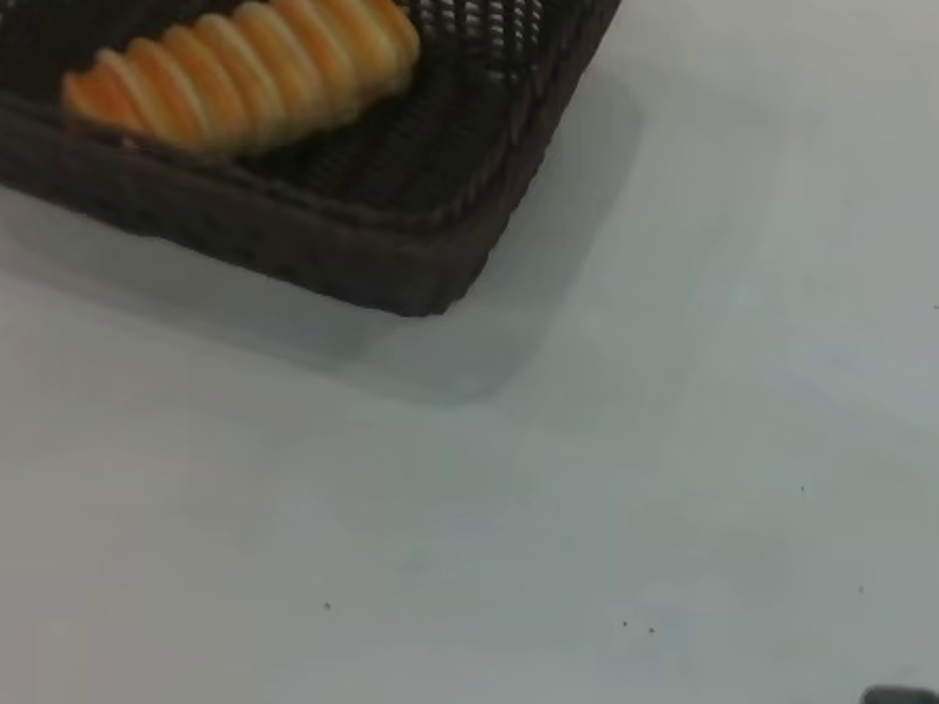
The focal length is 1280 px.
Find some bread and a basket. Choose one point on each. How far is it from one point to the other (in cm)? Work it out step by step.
Bread: pixel (278, 70), depth: about 52.9 cm
Basket: pixel (366, 239), depth: about 45.8 cm
Offset in the image plane: about 9.5 cm
Depth offset = 52.9 - 45.8 = 7.1 cm
Straight-line distance = sqrt(offset in the image plane^2 + depth offset^2) = sqrt(9.5^2 + 7.1^2) = 11.9 cm
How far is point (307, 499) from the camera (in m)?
0.485
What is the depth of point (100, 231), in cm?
54.9
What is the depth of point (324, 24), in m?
0.541
